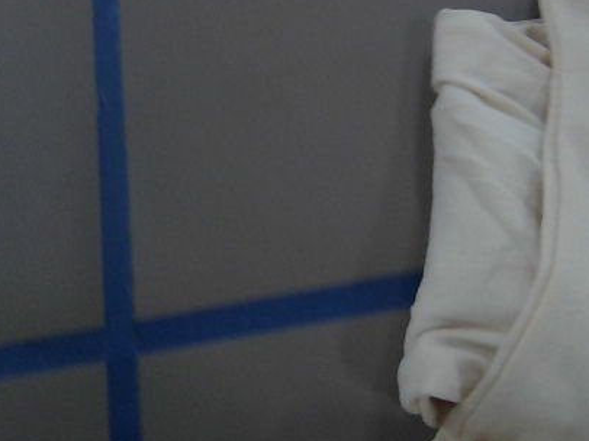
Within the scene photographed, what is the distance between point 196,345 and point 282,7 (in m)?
0.12

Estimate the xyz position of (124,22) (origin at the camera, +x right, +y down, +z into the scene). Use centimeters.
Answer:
(-6.3, -7.3, 24.8)

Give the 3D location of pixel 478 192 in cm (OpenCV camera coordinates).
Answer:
(5.6, -0.9, 20.3)

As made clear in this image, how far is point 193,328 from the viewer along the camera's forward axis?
8.23 inches

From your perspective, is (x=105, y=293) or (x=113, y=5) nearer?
(x=105, y=293)

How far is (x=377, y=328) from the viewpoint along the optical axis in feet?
0.66

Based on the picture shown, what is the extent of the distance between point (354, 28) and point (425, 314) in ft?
0.34

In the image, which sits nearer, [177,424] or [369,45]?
[177,424]

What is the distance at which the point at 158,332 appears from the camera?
0.691 ft

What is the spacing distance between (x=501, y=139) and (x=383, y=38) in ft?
0.18

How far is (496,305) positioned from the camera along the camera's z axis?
19.3 cm

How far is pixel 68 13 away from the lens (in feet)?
0.83

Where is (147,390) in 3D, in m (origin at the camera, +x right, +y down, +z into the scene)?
(-0.044, 0.051, 0.206)

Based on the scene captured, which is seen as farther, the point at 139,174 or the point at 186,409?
the point at 139,174

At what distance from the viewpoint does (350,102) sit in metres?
0.22

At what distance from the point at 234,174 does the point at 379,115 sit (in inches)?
2.03

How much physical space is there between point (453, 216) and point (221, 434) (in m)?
0.09

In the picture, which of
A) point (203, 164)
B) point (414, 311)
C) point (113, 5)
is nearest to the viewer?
point (414, 311)

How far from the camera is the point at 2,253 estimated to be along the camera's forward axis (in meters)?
0.23

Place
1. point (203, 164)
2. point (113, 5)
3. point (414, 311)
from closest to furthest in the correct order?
point (414, 311) → point (203, 164) → point (113, 5)

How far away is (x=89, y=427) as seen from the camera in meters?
0.20

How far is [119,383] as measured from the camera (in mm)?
208

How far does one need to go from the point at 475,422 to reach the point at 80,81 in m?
0.17
